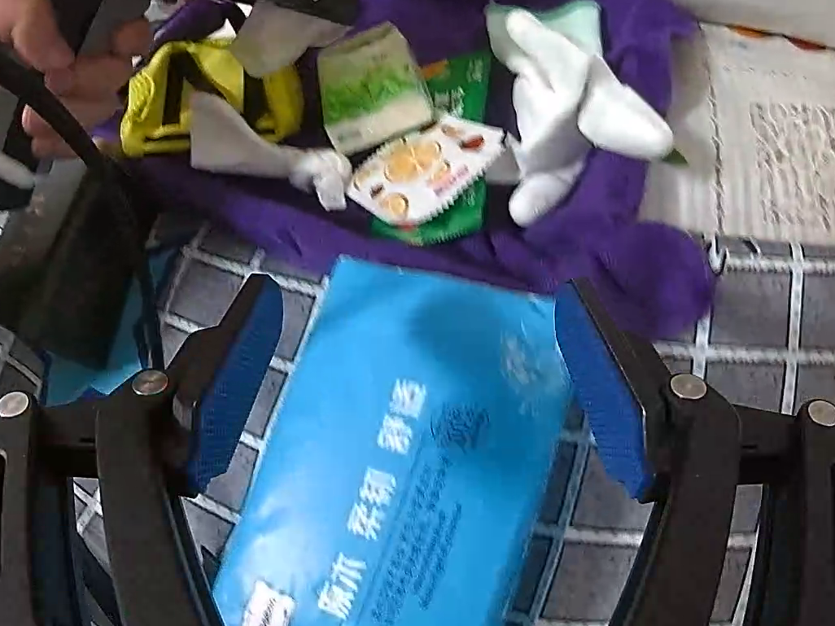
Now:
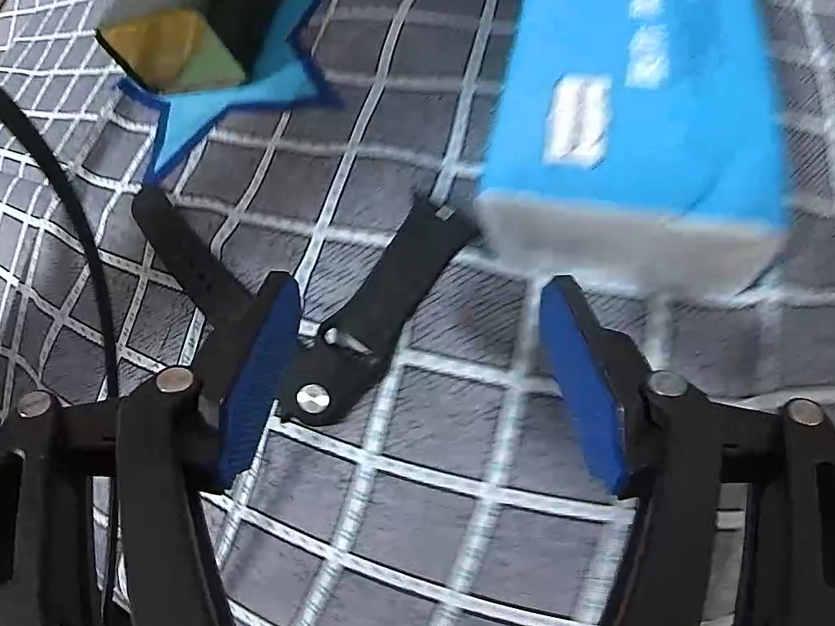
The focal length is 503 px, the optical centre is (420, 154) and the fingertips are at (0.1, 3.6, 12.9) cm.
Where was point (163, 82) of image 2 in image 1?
[40, 341]
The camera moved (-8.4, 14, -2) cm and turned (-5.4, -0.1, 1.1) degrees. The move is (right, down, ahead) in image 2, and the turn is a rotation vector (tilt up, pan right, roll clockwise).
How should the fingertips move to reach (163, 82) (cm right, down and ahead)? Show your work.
Same point in image 1: (40, 341)
Lens distortion: too large to triangulate
Estimated depth ≈ 25.5 cm
Right of the camera ≈ -14.5 cm
Down from the camera ≈ -4.1 cm
Offset = (right, down, depth) - fingertips = (-14.5, -4.1, 25.5) - (0.1, 3.6, 12.9) = (-14.6, -7.7, 12.6) cm
If I closed now, would that point be between the fingertips? no
